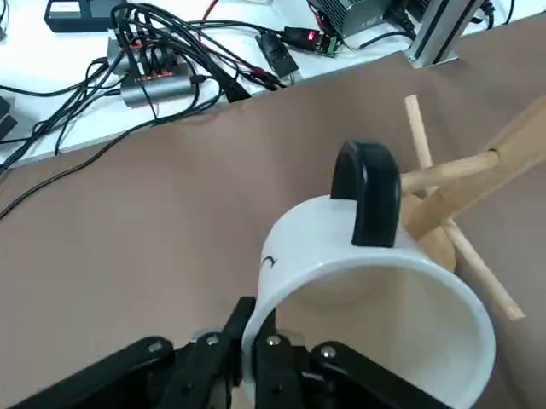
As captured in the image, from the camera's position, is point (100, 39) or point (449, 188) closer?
point (449, 188)

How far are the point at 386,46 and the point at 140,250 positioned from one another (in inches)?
18.43

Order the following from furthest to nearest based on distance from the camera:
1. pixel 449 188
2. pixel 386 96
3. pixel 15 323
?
pixel 386 96 > pixel 15 323 > pixel 449 188

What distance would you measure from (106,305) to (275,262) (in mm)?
313

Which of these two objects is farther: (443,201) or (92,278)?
(92,278)

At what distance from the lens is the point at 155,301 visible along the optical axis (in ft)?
1.214

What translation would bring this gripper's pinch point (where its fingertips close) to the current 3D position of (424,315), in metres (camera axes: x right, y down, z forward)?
(0.083, 0.002, 0.007)

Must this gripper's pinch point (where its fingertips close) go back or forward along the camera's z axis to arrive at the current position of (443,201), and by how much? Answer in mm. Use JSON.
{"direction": "forward", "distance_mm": 91}

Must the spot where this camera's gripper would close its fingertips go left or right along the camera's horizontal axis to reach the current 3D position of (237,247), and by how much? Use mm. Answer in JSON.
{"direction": "left", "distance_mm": 35}

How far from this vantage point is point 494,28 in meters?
0.514

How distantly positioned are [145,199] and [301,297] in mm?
286

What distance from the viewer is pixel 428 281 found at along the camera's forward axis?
161 mm

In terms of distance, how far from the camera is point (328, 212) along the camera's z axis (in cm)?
14.8

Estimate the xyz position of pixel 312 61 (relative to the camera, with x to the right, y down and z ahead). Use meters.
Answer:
(0.059, -0.227, 0.506)

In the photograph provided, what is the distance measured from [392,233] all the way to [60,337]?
1.271 ft

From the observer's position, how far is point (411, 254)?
0.114 m

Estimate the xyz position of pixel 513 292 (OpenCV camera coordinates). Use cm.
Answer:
(27.1, 9.5, 37.3)

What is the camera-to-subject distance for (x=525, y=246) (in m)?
0.392

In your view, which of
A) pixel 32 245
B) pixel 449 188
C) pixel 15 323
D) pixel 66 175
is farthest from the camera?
pixel 66 175

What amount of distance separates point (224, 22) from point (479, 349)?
1.818 feet

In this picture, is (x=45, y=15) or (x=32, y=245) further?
(x=45, y=15)

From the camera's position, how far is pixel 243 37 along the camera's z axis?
20.42 inches

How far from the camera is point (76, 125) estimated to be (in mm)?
460

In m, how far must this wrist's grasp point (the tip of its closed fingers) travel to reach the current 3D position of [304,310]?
0.051

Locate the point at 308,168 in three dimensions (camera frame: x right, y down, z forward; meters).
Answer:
(0.044, -0.053, 0.430)

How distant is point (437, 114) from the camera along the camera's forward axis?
1.504 feet

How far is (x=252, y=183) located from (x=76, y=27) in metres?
0.393
